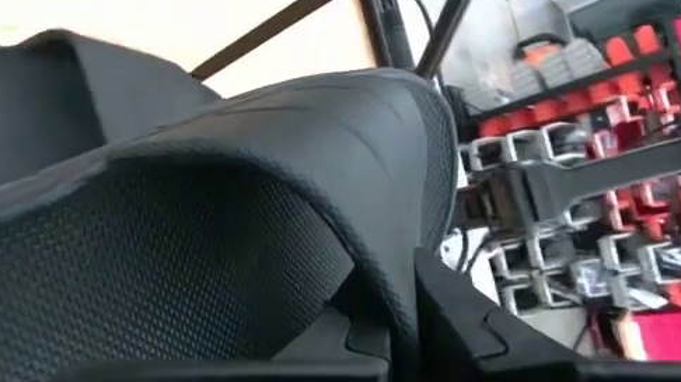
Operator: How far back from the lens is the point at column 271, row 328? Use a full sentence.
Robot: Looking through the camera, the point at column 271, row 328 is about 0.139 metres away.
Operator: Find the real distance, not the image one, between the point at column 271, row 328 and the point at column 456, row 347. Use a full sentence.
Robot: From the point at column 271, row 328 to the point at column 456, row 347 it is 0.085 metres.
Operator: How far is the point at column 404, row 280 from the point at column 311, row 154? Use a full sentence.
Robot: Measured in 3D, the distance from the point at column 404, row 280 to the point at column 311, row 154 is 0.029 metres.
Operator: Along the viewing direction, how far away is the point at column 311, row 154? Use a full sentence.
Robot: The camera sees the point at column 311, row 154 at a depth of 0.081 metres.
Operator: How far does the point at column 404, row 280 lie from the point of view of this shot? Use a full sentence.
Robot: In camera coordinates, the point at column 404, row 280 has a depth of 0.085 metres.
